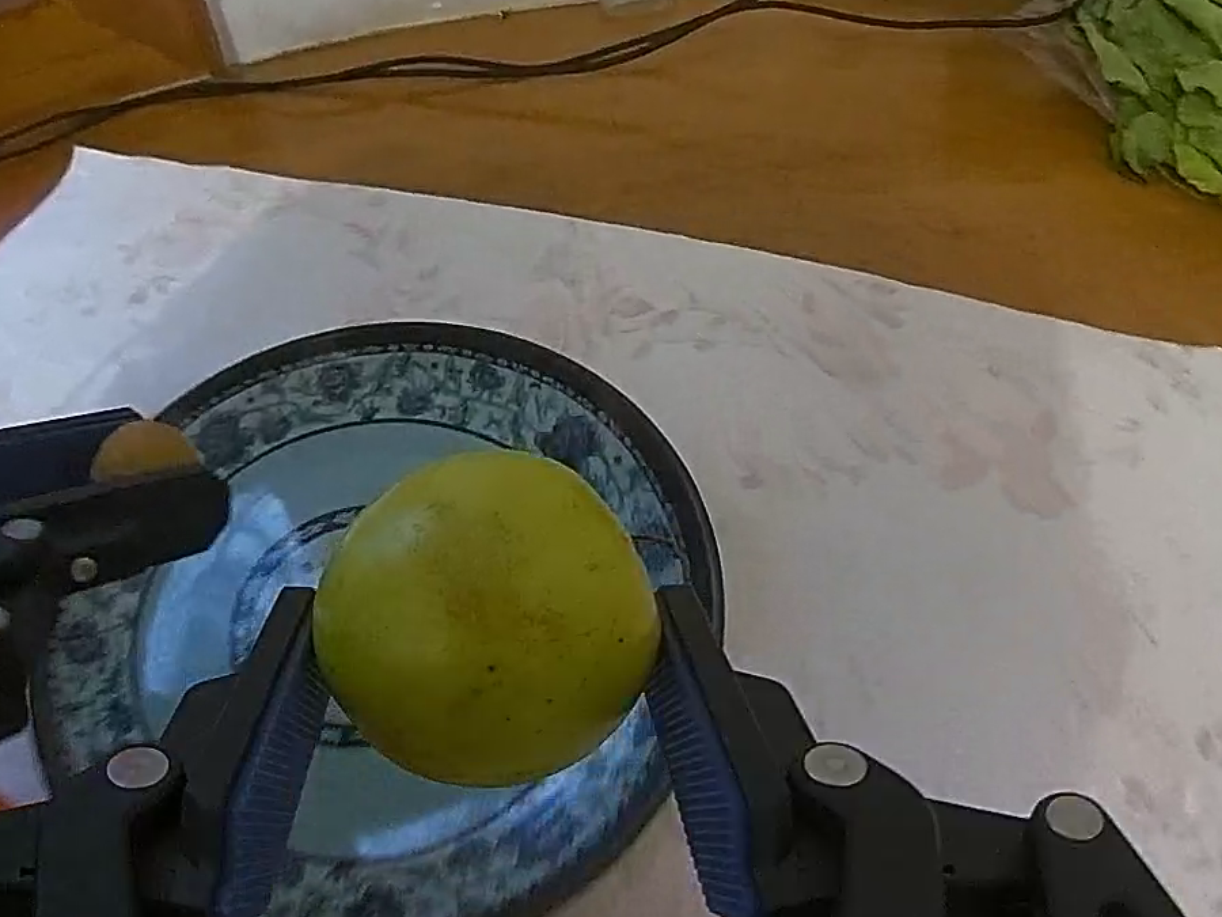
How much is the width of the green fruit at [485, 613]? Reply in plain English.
The green fruit at [485, 613] is roughly 4.2 cm across.
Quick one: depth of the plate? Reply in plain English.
The distance between the lens and the plate is 21.0 cm.
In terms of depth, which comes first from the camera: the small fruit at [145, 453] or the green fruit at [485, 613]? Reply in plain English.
Comparing the small fruit at [145, 453] with the green fruit at [485, 613], the nearer to the camera is the green fruit.
